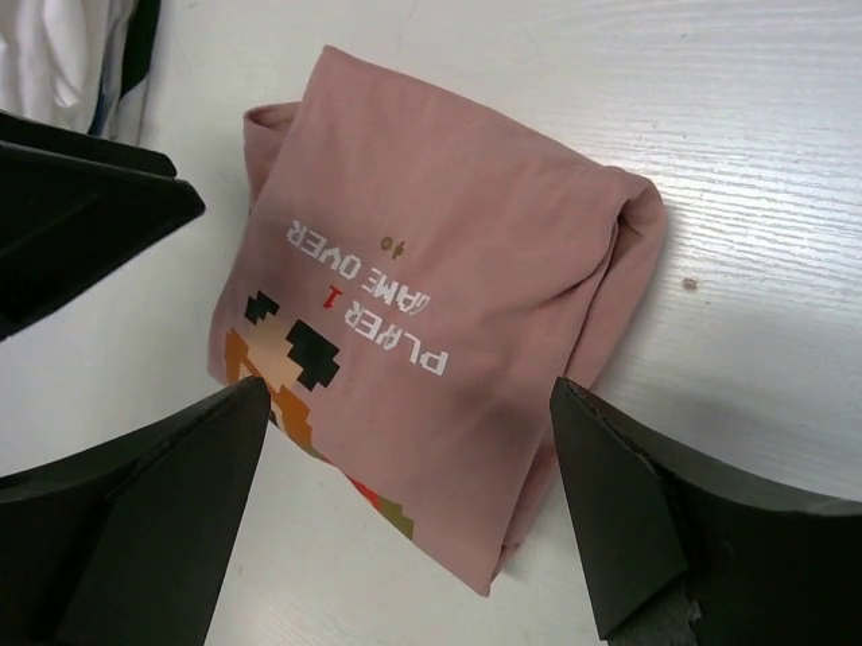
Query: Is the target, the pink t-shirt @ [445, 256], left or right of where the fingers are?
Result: Right.
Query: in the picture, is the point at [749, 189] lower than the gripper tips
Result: No.
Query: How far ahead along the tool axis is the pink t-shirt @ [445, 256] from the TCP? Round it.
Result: 11 cm.
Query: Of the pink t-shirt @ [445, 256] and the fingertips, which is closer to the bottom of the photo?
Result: The fingertips.
